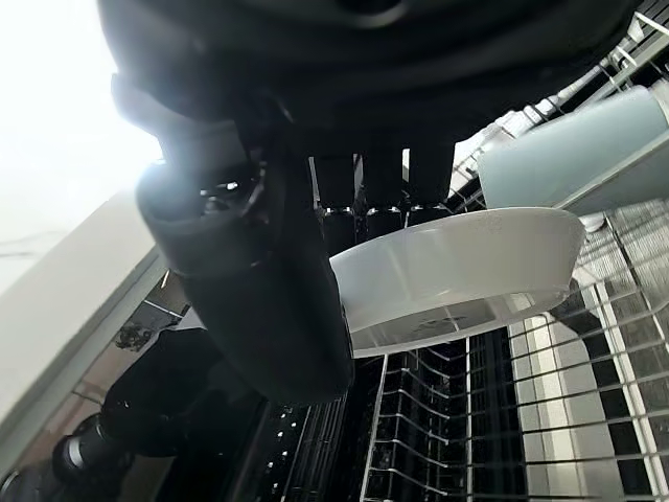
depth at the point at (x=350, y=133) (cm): 6
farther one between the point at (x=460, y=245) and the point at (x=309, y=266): point at (x=460, y=245)
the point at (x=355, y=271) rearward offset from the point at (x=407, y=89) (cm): 5
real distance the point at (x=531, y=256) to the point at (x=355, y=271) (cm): 6
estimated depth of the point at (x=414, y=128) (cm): 6
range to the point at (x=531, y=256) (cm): 10
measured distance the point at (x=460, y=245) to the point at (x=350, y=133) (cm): 5
